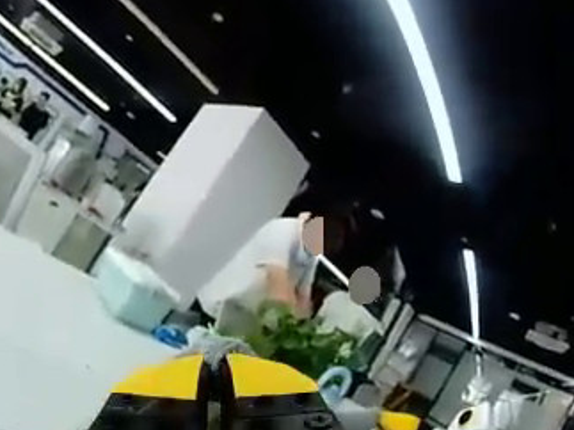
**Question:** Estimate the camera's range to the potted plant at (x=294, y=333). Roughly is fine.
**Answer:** 92 centimeters

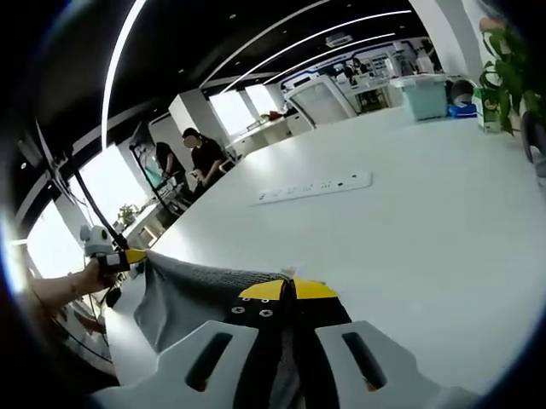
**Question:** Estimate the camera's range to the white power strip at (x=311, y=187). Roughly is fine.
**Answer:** 37 centimeters

